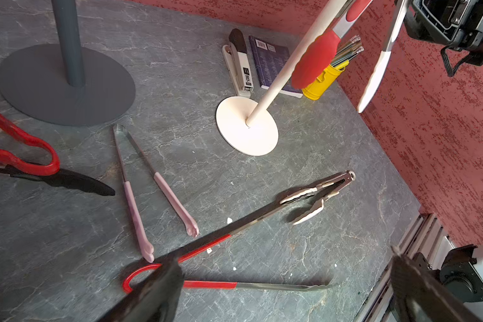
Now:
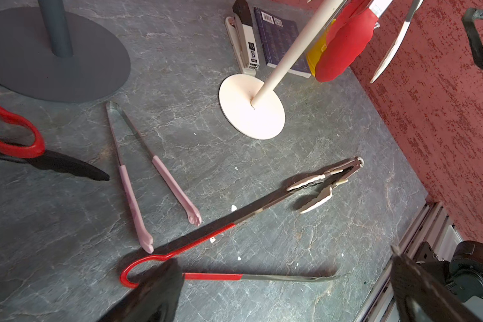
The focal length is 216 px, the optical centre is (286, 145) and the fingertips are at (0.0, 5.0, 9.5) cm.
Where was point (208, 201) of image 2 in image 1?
[205, 214]
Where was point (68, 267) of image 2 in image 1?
[75, 276]
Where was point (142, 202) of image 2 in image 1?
[144, 215]
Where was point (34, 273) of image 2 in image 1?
[45, 281]
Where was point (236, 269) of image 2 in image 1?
[232, 279]
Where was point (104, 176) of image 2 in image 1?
[110, 191]
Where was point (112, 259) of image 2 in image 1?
[116, 269]
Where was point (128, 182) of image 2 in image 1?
[132, 197]
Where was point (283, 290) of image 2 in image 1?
[277, 299]
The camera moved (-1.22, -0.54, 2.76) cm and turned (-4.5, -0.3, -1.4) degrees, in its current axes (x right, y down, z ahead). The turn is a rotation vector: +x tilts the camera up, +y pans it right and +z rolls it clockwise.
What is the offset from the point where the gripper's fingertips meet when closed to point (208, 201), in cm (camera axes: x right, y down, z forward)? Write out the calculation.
Match in image 1: (205, 214)
Lens distortion: small
With the camera's turn undone = (205, 214) rotated by (4.5, 0.3, 1.4) degrees = (207, 194)
Parallax in y = 194 - 201 = -7 px, too small to triangulate
Estimated depth ≈ 29.9 cm
Right of the camera ≈ -10.9 cm
Down from the camera ≈ 7.4 cm
Offset = (right, down, depth) - fingertips = (-10.9, 7.4, 29.9) - (0.0, 5.0, 9.5) = (-10.9, 2.4, 20.4) cm
Is that point where the fingertips would close? no
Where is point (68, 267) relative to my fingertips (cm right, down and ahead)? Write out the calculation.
Match in image 1: (75, 276)
Lens distortion: small
With the camera's turn undone = (75, 276) rotated by (4.5, 0.3, 1.4) degrees = (83, 248)
Parallax in y = 248 - 267 = -19 px
Pixels from centre = 248 - 145 = 103 px
Depth = (focal length * move down - pixels from centre * move ahead) / parallax = (216 * (-0.54) - 103 * 2.76) / (-19) = (-116.64 - 284.28) / (-19) = -400.92 / (-19) = 21.1 cm
Right of the camera ≈ -21.5 cm
Down from the camera ≈ 11.3 cm
Offset = (right, down, depth) - fingertips = (-21.5, 11.3, 21.1) - (0.0, 5.0, 9.5) = (-21.5, 6.3, 11.6) cm
Is that point where the fingertips would close? no
